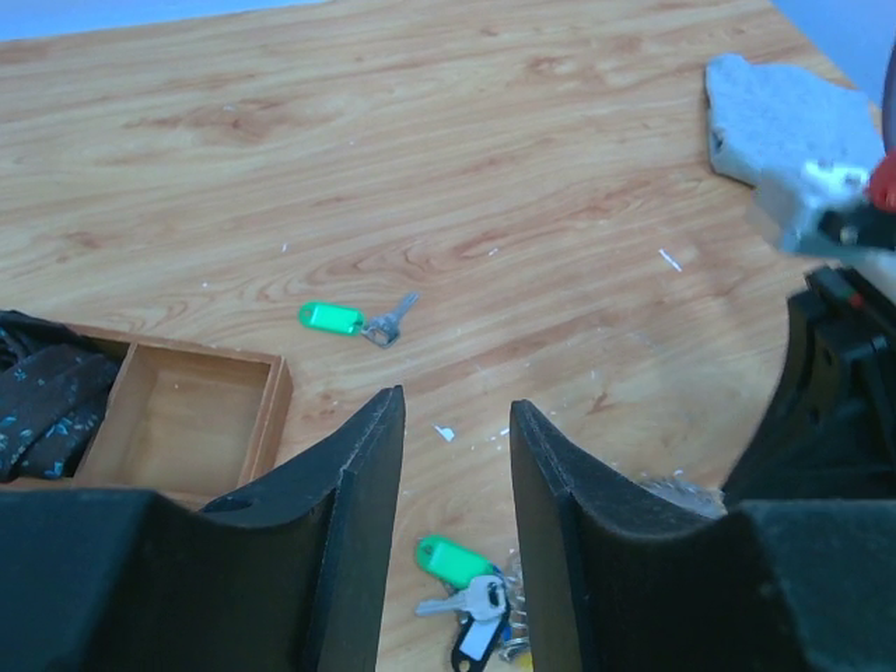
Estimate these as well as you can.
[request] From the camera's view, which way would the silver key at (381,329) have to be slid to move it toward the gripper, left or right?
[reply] right
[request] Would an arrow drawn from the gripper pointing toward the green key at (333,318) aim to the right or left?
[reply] left
